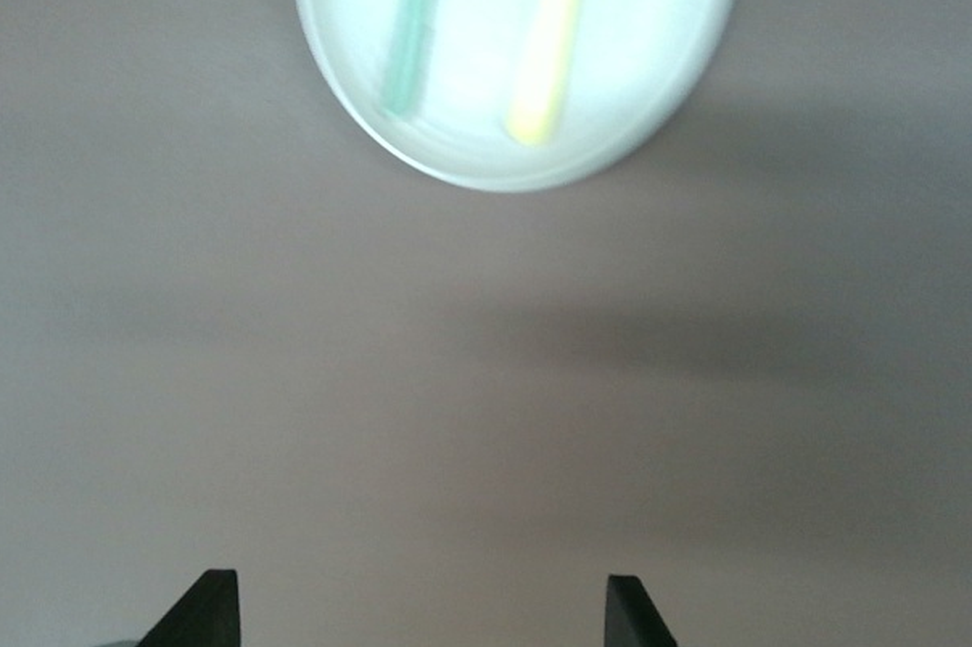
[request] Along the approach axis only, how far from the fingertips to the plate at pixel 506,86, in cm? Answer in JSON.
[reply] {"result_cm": 17.6}
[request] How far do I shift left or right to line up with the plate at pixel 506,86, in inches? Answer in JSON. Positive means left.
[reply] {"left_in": -1.3}
